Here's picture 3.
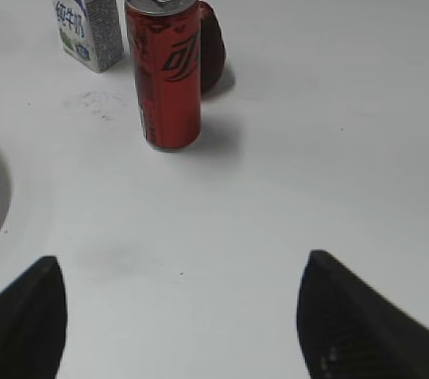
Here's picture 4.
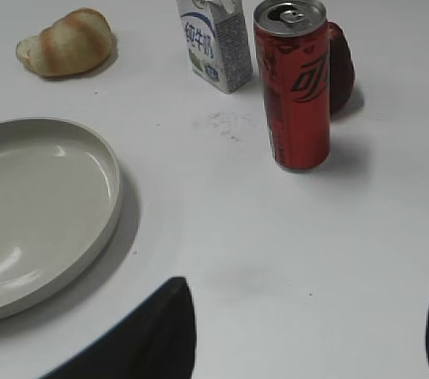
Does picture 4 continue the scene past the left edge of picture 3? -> yes
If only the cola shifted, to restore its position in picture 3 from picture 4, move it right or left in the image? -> left
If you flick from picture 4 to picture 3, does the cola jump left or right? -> left
